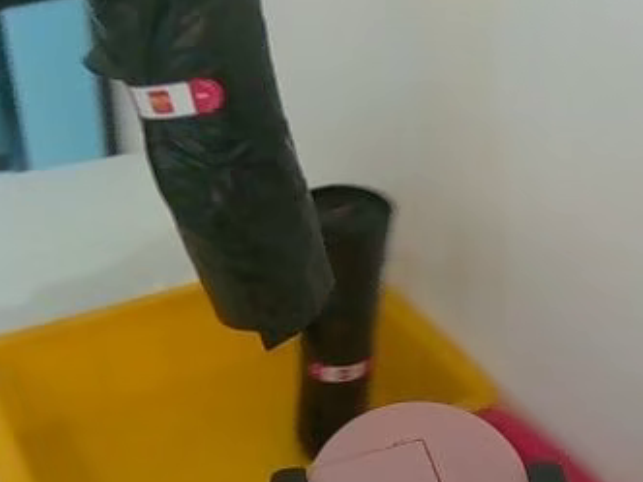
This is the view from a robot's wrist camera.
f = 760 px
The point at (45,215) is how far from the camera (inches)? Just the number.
25.1
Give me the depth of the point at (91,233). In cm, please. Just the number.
61.9
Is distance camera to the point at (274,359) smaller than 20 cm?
no
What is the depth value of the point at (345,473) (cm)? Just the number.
16.4
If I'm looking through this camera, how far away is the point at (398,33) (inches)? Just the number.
16.2
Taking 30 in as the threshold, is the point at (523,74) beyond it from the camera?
no
